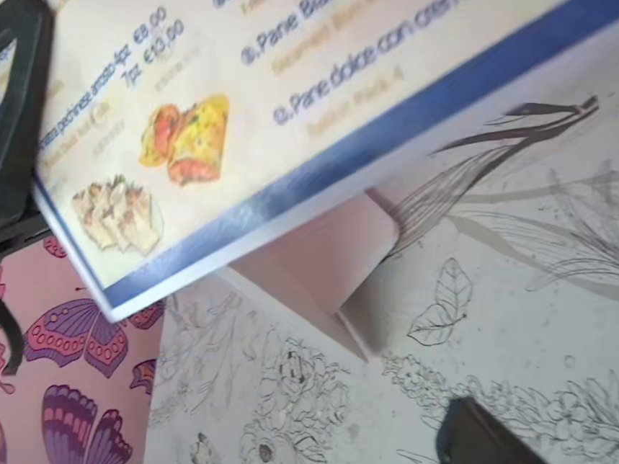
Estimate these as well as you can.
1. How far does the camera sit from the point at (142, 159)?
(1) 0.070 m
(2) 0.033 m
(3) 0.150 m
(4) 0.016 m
3
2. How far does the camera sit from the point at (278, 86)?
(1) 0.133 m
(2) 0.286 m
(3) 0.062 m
1
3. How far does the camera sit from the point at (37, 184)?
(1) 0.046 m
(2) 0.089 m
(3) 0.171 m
3
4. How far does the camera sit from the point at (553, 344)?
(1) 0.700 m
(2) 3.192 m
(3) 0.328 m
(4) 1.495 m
3
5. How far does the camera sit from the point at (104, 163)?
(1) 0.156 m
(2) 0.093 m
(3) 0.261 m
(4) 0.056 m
1
